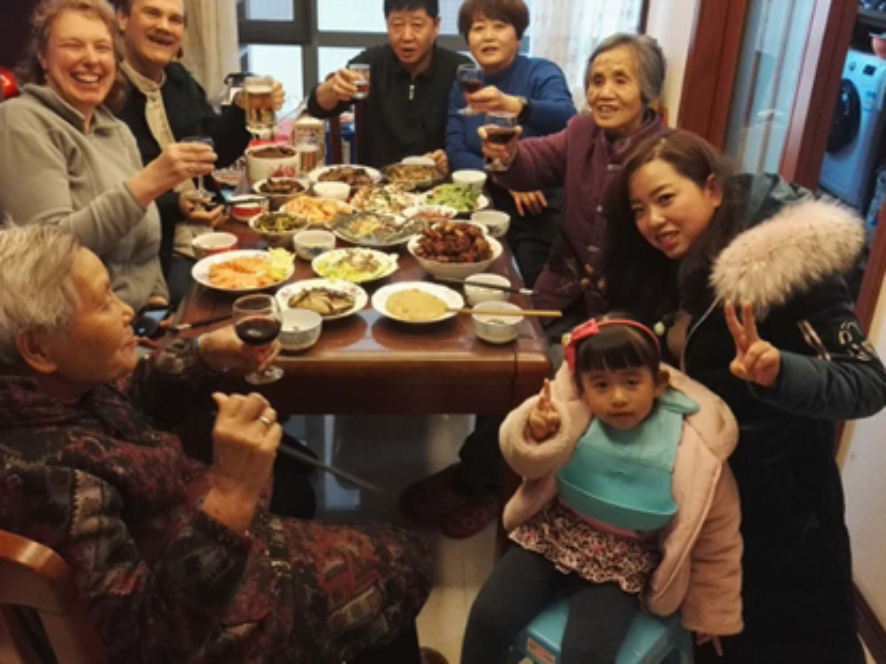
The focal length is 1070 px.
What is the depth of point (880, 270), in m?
2.27
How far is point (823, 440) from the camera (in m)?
1.97
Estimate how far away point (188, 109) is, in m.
3.13
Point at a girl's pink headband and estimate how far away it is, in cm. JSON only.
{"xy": [596, 332], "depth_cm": 192.6}
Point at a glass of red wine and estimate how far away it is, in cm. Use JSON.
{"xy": [259, 329], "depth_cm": 186.0}
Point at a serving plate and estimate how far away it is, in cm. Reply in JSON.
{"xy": [233, 255], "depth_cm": 234.7}
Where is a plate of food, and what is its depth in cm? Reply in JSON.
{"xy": [244, 270], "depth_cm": 228.4}
